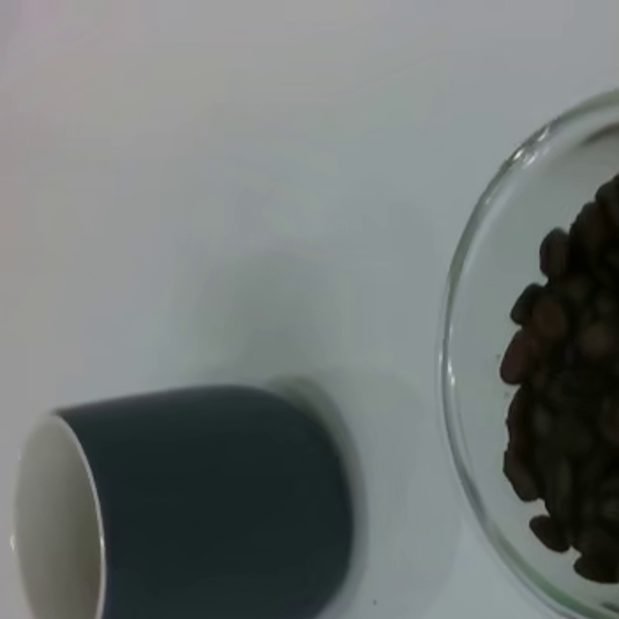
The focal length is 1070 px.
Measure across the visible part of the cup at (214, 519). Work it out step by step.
True size ~ 11.3 cm
Opposite edges: (14, 546), (348, 502)
Size in pixels = sqrt((348 - 14)**2 + (546 - 502)**2) = 337 px
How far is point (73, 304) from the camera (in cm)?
53.4
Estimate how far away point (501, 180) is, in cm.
18.6
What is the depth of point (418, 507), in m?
0.33
